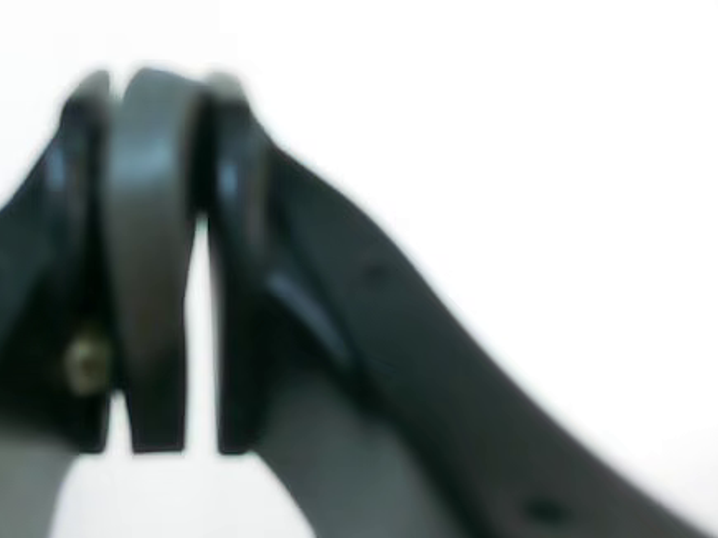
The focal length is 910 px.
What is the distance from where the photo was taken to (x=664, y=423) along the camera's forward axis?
18.8 centimetres

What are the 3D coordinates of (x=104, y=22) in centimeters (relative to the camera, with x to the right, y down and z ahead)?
(-4.6, -4.5, 15.7)

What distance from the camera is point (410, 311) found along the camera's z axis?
3.14 inches

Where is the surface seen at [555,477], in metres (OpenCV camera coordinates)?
(0.013, 0.014, 0.066)

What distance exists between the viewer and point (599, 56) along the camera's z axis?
0.599 ft

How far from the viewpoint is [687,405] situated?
0.189 m

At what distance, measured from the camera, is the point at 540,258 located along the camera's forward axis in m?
0.181

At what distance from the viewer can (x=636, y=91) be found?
0.185 m

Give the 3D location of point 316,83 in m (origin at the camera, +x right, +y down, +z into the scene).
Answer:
(-0.008, -0.035, 0.168)

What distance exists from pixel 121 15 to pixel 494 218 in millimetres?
79

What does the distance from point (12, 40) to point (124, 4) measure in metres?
0.021

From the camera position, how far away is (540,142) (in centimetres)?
18.0

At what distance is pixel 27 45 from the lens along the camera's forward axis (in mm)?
153

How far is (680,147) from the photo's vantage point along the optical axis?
18.7cm
